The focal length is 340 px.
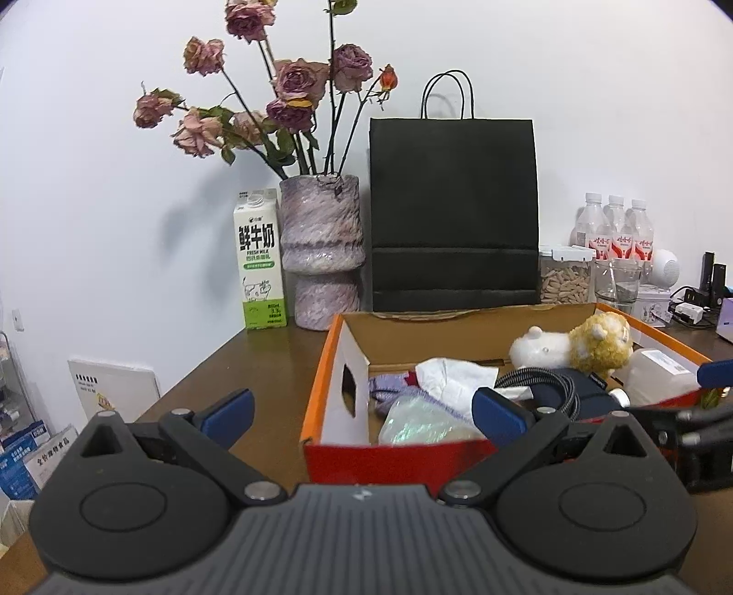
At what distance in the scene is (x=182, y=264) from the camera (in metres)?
0.675

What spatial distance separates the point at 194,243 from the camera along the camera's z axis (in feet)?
2.163

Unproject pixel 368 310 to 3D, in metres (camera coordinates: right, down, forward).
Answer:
(0.008, 0.006, 0.612)

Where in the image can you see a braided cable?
(556, 381)

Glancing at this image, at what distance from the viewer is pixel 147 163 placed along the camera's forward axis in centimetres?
62.3

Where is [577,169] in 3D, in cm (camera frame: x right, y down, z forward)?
(41.5, -26.8, 53.4)

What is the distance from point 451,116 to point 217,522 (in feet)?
2.147

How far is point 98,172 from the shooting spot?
639mm

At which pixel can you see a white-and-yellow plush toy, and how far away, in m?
[577,343], 0.287 m

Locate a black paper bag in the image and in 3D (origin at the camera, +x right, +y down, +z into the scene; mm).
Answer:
[454,215], at (134, -135, 484)

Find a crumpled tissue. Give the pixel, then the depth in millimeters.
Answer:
[454, 375], 261 millimeters

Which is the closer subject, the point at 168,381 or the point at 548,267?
the point at 548,267

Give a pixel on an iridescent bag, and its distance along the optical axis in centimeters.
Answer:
[422,426], 20.3 centimeters

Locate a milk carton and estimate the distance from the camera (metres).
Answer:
(259,261), 0.547 metres

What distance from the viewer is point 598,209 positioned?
509 mm

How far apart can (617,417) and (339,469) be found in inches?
5.16

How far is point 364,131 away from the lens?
1.842 ft

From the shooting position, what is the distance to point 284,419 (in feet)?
1.013

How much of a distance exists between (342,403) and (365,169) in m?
0.466

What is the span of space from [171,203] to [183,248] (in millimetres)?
107

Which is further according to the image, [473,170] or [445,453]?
[473,170]

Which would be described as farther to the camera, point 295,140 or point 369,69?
point 295,140

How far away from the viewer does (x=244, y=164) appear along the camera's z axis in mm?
607
